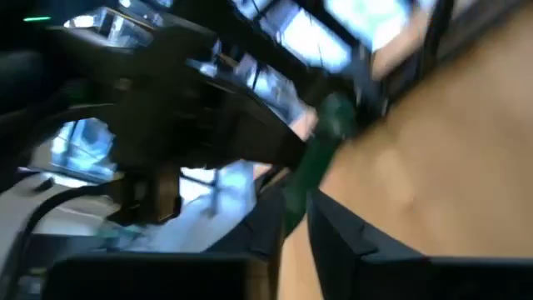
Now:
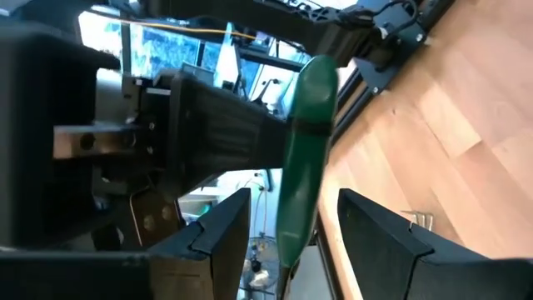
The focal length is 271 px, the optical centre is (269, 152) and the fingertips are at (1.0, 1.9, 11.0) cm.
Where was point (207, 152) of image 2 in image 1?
[241, 144]
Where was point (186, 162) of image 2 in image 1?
[228, 147]
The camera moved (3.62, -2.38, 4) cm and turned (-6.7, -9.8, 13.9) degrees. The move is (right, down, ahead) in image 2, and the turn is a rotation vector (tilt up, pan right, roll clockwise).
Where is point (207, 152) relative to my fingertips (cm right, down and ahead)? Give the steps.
Same point in image 1: (241, 144)
Lens distortion: small
Corrected for the turn = (241, 144) rotated by (6.7, 9.8, -13.9) degrees = (282, 114)
Disparity in x = 282 - 207 = 75 px
Pixels from centre = 282 - 269 = 13 px
Depth = (focal length * move right - pixels from centre * move ahead) / disparity = (271 * 3.62 - 13 * 4) / 75 = (981.02 - 52) / 75 = 929.02 / 75 = 12.4 cm
Right of the camera = (x - centre x) * depth / focal length = (207 - 269) * 12.4 / 271 = -2.8 cm
Down from the camera = (y - centre y) * depth / focal length = (152 - 152) * 12.4 / 271 = 0.0 cm
Offset = (right, down, depth) - fingertips = (-2.8, 0.0, 12.4) - (1.0, 1.9, 11.0) = (-3.8, -1.9, 1.4) cm
Would the fingertips close on that exact spot? no
